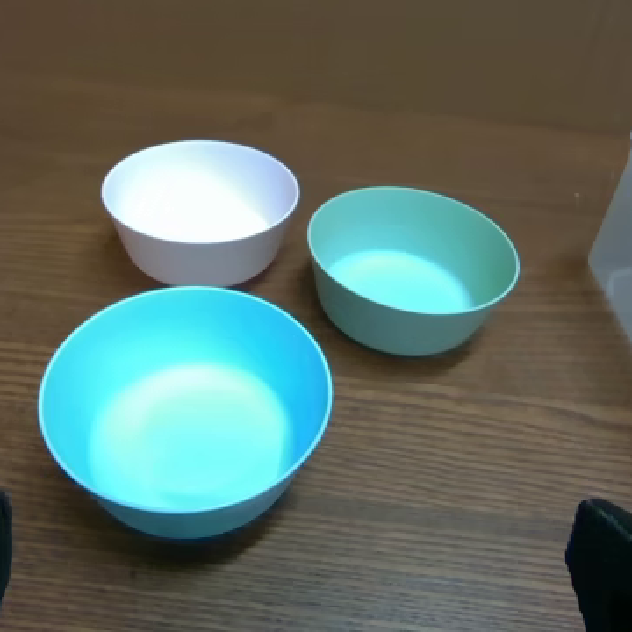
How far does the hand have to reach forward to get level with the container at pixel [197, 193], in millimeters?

~324 mm.

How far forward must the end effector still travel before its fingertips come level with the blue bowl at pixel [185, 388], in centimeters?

~17.5 cm.

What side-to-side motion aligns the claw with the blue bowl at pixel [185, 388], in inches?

Left: 2.2 in.

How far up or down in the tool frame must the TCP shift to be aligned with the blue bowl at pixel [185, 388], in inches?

Down: 3.5 in.

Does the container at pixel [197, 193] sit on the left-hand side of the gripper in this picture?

Yes.

